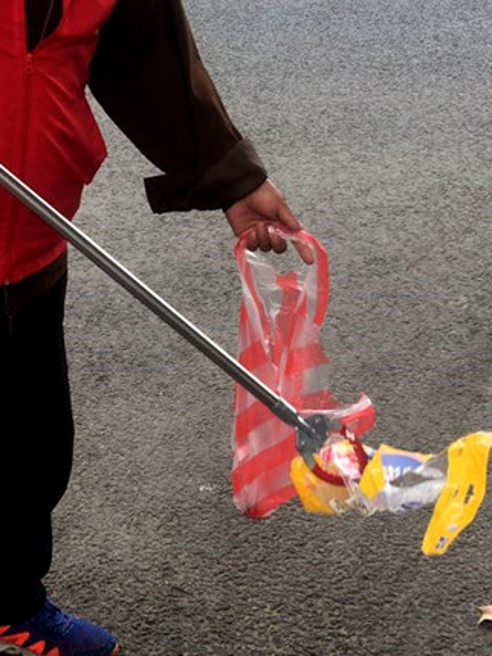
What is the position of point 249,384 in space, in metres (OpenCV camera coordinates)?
(0.01, 0.09, 2.34)

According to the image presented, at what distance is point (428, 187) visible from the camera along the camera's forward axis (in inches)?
200

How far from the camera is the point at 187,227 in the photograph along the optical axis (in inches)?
187

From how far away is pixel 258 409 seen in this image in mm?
2481

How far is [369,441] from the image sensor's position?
3501 millimetres

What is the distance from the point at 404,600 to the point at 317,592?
0.56 ft

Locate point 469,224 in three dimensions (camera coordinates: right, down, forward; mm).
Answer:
(726, -339, 4791)

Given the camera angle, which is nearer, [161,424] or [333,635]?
[333,635]

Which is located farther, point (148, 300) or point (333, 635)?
point (333, 635)

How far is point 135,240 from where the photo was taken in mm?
4636

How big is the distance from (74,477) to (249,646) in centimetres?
73

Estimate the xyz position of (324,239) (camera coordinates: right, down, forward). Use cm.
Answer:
(25, -28, 464)

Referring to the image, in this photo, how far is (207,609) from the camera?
9.36 ft

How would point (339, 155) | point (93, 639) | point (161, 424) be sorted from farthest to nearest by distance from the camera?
point (339, 155)
point (161, 424)
point (93, 639)

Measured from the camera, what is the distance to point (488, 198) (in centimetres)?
501

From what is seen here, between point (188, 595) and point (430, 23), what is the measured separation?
195 inches

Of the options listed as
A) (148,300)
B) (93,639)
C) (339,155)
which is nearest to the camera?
(148,300)

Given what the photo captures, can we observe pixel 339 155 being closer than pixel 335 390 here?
No

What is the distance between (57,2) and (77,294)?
2.24m

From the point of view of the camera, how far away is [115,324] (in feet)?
13.3

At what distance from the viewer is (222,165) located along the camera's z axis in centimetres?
243

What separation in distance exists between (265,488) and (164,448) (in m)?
0.99

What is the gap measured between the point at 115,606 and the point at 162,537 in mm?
265
